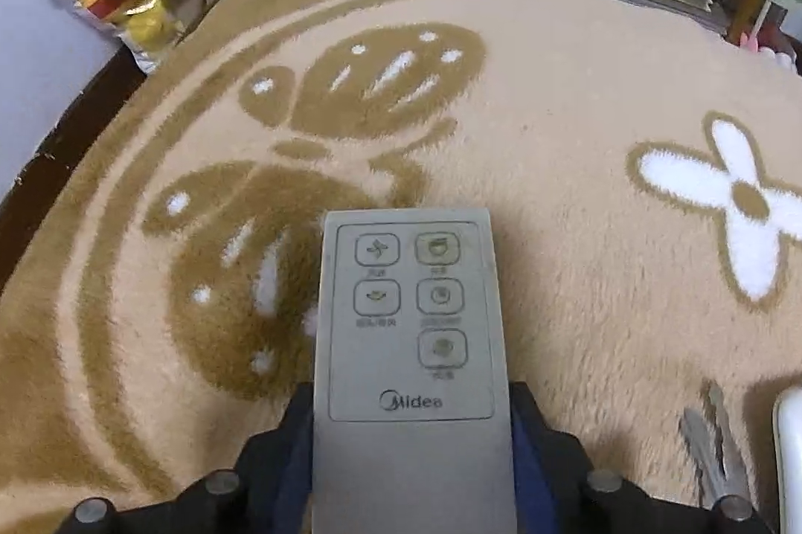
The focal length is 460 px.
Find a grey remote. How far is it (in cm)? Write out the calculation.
Pixel: (412, 387)
Edges: (314, 406), (510, 402)
Size in the image = √((510 − 314)² + (406 − 402)²) = 196 px
Real size ≈ 5.0 cm
Distance = focal length × real size / size in the image = 460 × 5.0 / 196 = 11.7 cm
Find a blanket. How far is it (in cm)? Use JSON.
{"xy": [605, 126], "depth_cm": 17.1}
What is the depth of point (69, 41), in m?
0.649
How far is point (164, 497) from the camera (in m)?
0.124
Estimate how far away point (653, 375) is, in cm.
12.5
